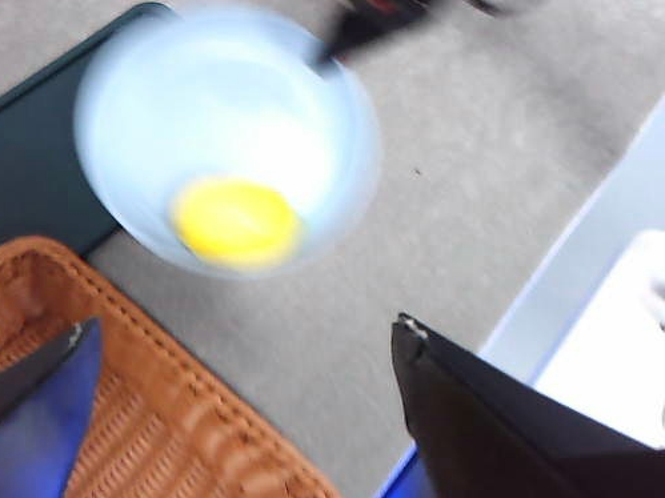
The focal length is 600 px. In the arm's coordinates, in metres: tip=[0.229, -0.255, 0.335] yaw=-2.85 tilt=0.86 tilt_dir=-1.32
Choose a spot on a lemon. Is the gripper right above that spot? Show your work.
Lemon: at (233, 223)
Spot straight below the gripper: (229, 474)
Offset right in the image ≈ -0.001 m
Offset up in the image ≈ 0.111 m
Image right, in the arm's axes = (cos(yaw), sin(yaw)) = (cos(-2.85), sin(-2.85)) = (-0.958, -0.287)
Image up, in the arm's axes = (-sin(yaw), cos(yaw)) = (0.287, -0.958)
Move = offset right × image right + offset up × image up = -0.001 × (-0.958, -0.287) + 0.111 × (0.287, -0.958) = (0.033, -0.106) m
New position = tip + move = (0.229, -0.255) + (0.033, -0.106) = (0.262, -0.361) m
Length of the move = √(0.033² + (-0.106)²) = 0.111 m
Lined up (within 0.02 m)? 0.111 ≥ 0.02, so no
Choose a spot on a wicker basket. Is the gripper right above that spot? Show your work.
Wicker basket: at (177, 456)
Spot straight below the gripper: (229, 474)
Offset right in the image ≈ -0.036 m
Offset up in the image ≈ 0.013 m
Image right, in the arm's axes = (cos(yaw), sin(yaw)) = (cos(-2.85), sin(-2.85)) = (-0.958, -0.287)
Image up, in the arm's axes = (-sin(yaw), cos(yaw)) = (0.287, -0.958)
Move = offset right × image right + offset up × image up = -0.036 × (-0.958, -0.287) + 0.013 × (0.287, -0.958) = (0.038, -0.002) m
New position = tip + move = (0.229, -0.255) + (0.038, -0.002) = (0.267, -0.257) m
Length of the move = √(0.038² + (-0.002)²) = 0.038 m
Lined up (within 0.02 m)? 0.038 ≥ 0.02, so no
